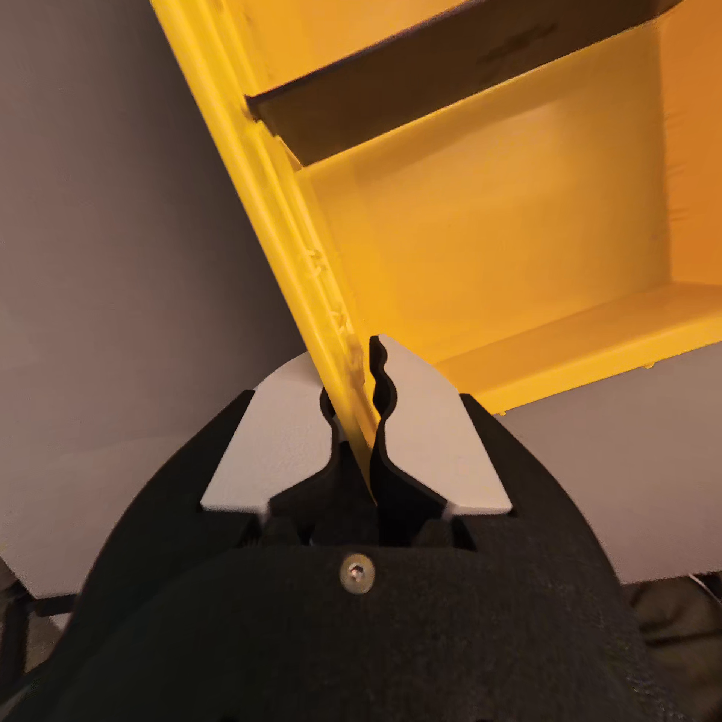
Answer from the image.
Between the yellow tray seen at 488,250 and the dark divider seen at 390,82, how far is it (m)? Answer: 0.098 m.
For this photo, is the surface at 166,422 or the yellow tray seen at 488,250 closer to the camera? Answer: The yellow tray seen at 488,250.
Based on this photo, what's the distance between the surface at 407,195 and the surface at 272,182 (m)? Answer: 0.092 m.
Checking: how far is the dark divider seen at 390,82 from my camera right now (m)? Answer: 0.110 m.
